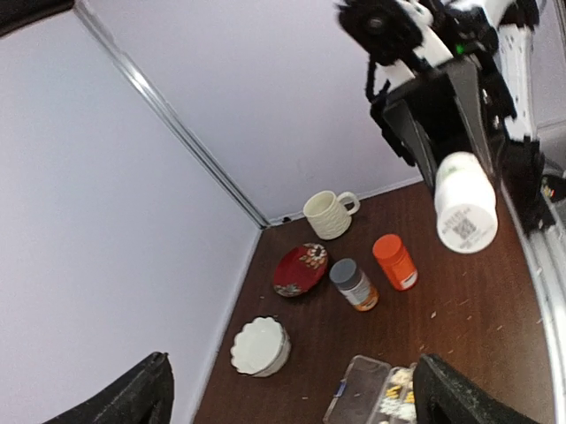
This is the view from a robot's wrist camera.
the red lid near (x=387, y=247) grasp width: 4.9 cm
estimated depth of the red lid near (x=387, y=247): 47.8 cm
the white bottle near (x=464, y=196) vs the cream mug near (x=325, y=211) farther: the cream mug
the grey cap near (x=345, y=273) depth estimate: 49.5 cm
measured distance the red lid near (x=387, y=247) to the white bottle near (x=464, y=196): 39.1 cm
